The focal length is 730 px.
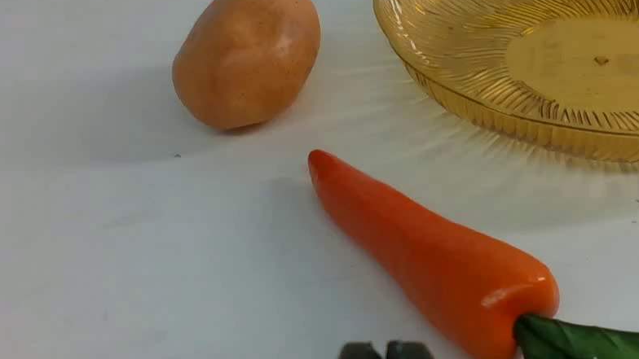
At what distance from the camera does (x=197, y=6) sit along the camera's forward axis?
0.507 meters

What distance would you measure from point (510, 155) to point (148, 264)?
0.176 metres

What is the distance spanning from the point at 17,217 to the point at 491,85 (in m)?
0.244

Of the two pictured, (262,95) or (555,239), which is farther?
(262,95)

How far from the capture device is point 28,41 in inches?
18.94

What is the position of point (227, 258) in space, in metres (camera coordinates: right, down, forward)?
(-0.039, 0.034, 0.315)

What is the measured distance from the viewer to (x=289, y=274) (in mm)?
304

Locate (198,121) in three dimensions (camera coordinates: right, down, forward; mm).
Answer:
(-64, -31, 398)

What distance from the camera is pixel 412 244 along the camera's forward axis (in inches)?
10.69

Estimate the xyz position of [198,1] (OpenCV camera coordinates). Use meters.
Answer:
(-0.082, -0.121, 0.513)

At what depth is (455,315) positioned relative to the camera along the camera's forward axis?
247mm

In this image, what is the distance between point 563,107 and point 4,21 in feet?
1.191

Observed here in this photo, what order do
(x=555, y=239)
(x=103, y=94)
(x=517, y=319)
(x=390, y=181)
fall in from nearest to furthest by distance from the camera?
(x=517, y=319) → (x=555, y=239) → (x=390, y=181) → (x=103, y=94)

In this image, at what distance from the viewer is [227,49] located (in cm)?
35.3

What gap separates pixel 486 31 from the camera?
0.435 meters

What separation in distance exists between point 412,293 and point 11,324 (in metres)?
0.158

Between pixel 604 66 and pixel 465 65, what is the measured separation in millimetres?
76

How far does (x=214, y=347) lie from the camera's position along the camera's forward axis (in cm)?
27.8

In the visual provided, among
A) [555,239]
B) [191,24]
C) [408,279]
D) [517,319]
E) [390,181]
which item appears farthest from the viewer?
[191,24]

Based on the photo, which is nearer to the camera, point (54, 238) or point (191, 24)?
point (54, 238)

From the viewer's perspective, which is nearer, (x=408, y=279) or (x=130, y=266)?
(x=408, y=279)

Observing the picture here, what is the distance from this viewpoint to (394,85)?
1.355ft

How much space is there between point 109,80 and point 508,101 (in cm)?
22.6
